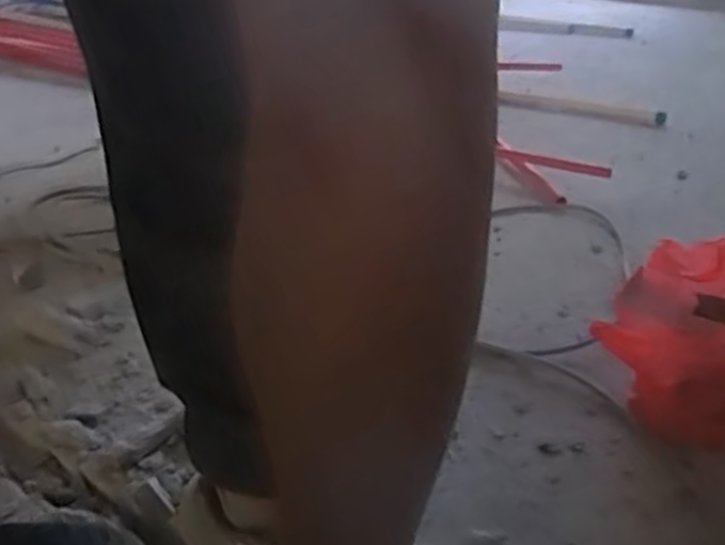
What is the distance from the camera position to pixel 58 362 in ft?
3.24

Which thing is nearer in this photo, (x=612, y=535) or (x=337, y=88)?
(x=337, y=88)

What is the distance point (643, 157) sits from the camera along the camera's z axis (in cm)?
150.4

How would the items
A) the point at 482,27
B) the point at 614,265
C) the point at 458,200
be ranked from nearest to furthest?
the point at 482,27, the point at 458,200, the point at 614,265

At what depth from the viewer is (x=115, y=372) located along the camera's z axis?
0.98m

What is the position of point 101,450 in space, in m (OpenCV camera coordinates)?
(-0.268, 0.186, 0.863)

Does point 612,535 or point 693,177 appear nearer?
point 612,535

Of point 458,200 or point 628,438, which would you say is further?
point 628,438

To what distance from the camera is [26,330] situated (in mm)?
1063

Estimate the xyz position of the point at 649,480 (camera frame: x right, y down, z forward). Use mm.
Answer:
(283, 203, 736)

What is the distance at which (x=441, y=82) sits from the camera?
9.78 inches

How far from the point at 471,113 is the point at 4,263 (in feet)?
3.76

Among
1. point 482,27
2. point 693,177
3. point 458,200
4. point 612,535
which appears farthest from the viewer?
point 693,177

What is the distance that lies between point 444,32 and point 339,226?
0.256 feet

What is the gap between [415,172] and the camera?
0.867 feet

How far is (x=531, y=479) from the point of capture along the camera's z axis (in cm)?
76.4

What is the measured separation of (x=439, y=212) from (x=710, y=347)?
61.4cm

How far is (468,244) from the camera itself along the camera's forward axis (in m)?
0.26

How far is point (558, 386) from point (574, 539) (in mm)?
220

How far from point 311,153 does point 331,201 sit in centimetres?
1.8

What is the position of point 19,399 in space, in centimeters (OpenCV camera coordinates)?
(-38.4, 14.4, 94.7)

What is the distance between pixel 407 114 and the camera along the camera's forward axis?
0.850ft

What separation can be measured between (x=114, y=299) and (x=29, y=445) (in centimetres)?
28.1
